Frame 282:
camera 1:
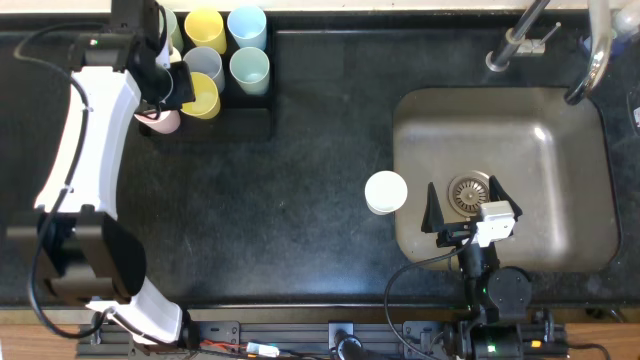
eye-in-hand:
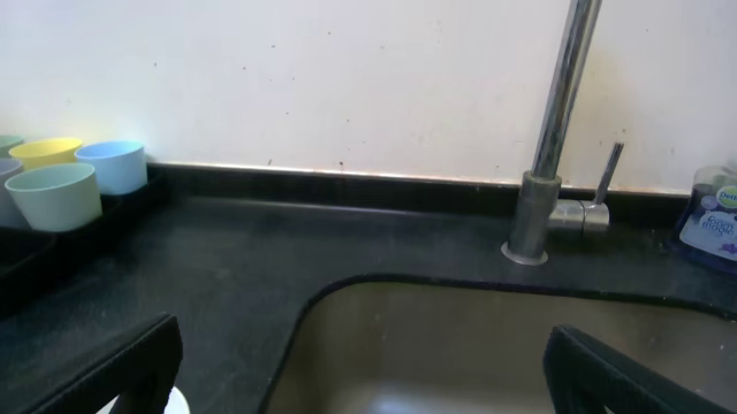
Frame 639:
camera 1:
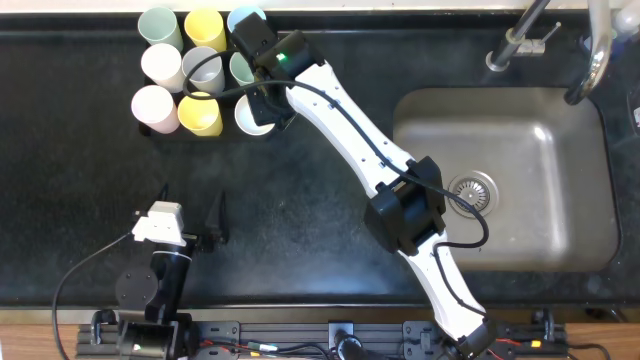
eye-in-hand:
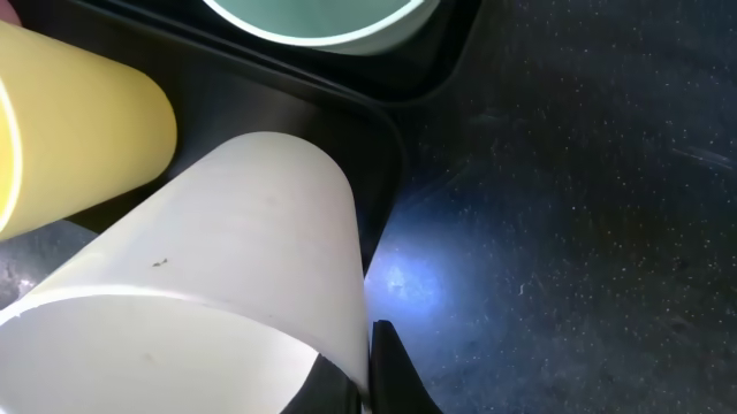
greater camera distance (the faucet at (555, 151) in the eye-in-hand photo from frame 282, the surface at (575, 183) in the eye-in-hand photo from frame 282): surface at (575, 183) in the eye-in-hand photo from frame 282
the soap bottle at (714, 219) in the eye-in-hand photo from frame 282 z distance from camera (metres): 0.401
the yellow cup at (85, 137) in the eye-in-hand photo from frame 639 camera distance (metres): 0.124
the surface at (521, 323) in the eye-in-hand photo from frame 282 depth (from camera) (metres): 0.339
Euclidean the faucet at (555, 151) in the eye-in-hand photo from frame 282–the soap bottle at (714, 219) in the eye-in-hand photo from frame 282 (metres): 0.203
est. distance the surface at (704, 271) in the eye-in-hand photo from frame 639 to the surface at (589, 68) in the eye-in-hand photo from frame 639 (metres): 0.103
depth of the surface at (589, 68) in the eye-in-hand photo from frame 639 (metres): 0.153
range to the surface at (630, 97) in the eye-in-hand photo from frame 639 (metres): 0.153
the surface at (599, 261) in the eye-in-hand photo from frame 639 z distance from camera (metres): 0.170
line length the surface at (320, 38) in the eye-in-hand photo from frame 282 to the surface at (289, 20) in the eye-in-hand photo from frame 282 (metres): 0.043
